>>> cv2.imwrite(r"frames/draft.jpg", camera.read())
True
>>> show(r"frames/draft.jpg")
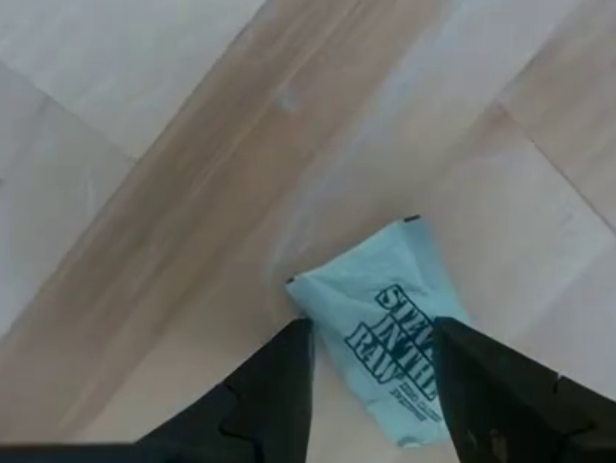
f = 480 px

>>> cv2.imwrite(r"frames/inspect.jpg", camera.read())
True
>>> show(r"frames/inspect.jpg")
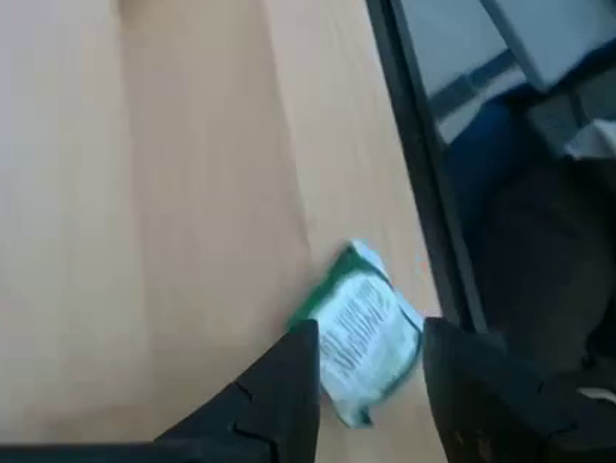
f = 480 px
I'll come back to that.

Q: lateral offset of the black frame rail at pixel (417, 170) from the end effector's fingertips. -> Right by 1.6 cm.
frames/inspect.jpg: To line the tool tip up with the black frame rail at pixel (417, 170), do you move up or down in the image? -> Up.
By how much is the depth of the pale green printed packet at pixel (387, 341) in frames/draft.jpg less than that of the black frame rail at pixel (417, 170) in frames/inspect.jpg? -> 2.3 cm.
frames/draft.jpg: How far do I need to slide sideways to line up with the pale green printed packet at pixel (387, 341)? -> Right by 0.5 cm.
